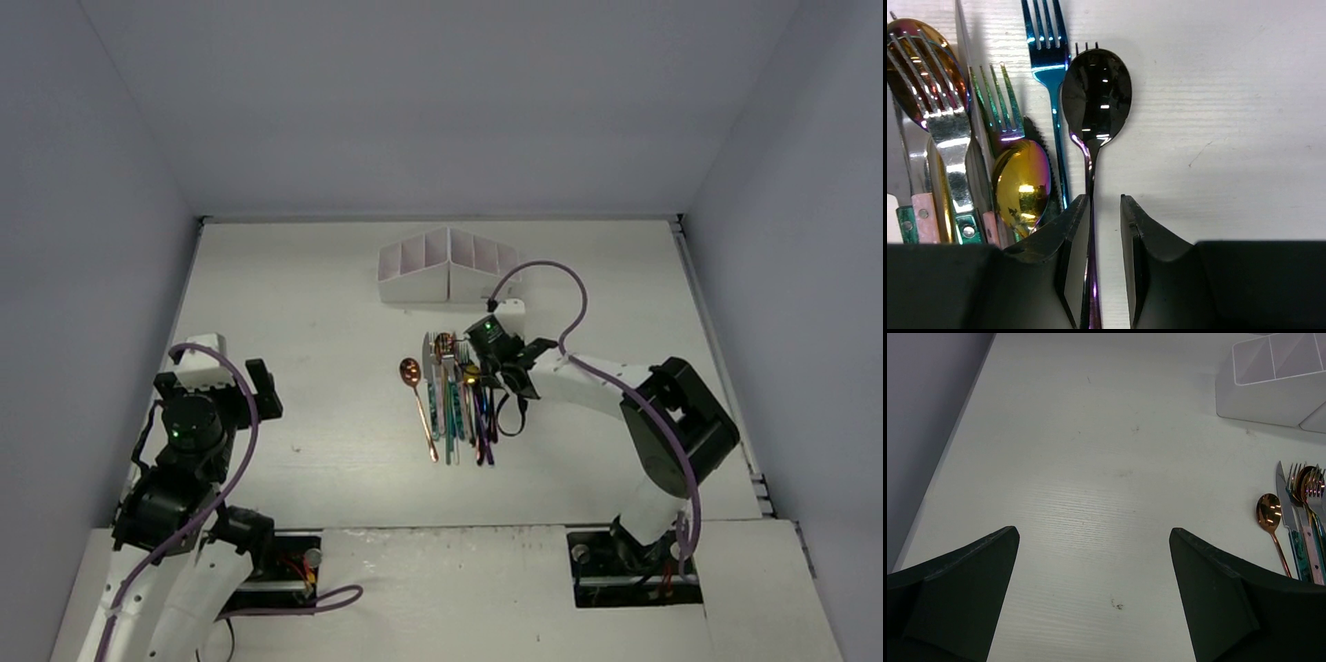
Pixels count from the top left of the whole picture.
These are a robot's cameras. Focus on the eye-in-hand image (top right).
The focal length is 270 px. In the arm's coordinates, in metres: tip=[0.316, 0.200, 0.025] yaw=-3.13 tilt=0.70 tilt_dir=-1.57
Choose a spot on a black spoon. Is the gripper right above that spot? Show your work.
Black spoon: at (1095, 82)
Going straight down, the gripper lands at: (1104, 190)
Gap right in the image ≈ -0.003 m
Gap up in the image ≈ 0.065 m
Image right, in the arm's axes = (cos(yaw), sin(yaw)) = (cos(-3.13), sin(-3.13)) = (-1.000, -0.012)
Image up, in the arm's axes = (-sin(yaw), cos(yaw)) = (0.012, -1.000)
Move = gap right × image right + gap up × image up = -0.003 × (-1.000, -0.012) + 0.065 × (0.012, -1.000) = (0.004, -0.065) m
Goal = tip + move = (0.316, 0.200) + (0.004, -0.065) = (0.320, 0.135) m
Length of the move = √(0.004² + (-0.065)²) = 0.065 m
Lined up (within 0.02 m)? 0.065 ≥ 0.02, so no
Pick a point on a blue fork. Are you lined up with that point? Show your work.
Blue fork: at (1045, 42)
Going straight down, the gripper lands at: (1104, 190)
Gap right in the image ≈ -0.033 m
Gap up in the image ≈ 0.089 m
Image right, in the arm's axes = (cos(yaw), sin(yaw)) = (cos(-3.13), sin(-3.13)) = (-1.000, -0.012)
Image up, in the arm's axes = (-sin(yaw), cos(yaw)) = (0.012, -1.000)
Move = gap right × image right + gap up × image up = -0.033 × (-1.000, -0.012) + 0.089 × (0.012, -1.000) = (0.034, -0.089) m
Goal = tip + move = (0.316, 0.200) + (0.034, -0.089) = (0.350, 0.111) m
Length of the move = √(0.034² + (-0.089)²) = 0.095 m
Lined up (within 0.02 m)? 0.095 ≥ 0.02, so no
